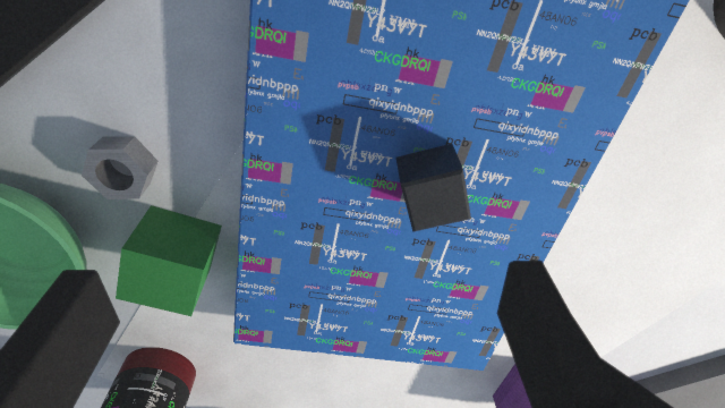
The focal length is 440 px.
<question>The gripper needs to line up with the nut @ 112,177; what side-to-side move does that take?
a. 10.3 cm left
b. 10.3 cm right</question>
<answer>a</answer>
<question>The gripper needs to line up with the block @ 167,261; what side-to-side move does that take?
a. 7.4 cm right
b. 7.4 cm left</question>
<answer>b</answer>
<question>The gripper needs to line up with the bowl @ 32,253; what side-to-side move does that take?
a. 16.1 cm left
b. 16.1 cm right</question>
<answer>a</answer>
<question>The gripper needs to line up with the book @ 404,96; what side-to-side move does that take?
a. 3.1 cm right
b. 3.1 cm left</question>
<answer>a</answer>
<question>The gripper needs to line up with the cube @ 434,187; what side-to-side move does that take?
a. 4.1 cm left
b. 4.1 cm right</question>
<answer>b</answer>
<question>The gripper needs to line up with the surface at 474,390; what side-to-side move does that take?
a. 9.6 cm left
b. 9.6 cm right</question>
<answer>b</answer>
